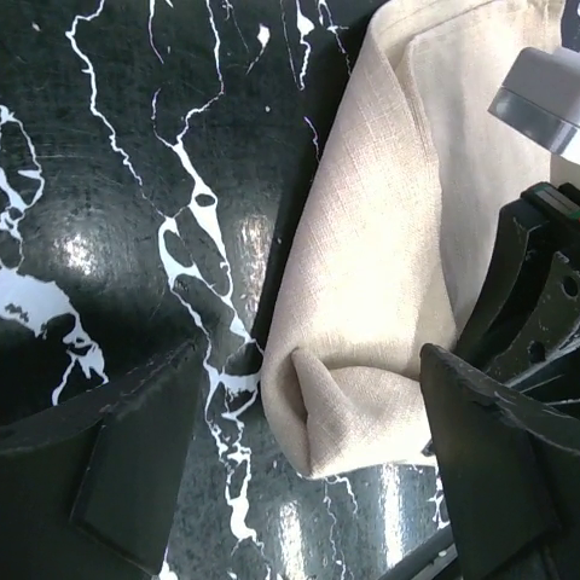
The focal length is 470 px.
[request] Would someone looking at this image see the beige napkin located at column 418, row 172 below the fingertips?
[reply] no
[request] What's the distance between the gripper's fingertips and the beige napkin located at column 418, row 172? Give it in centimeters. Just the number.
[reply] 8.3
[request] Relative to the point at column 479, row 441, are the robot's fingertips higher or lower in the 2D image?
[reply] higher
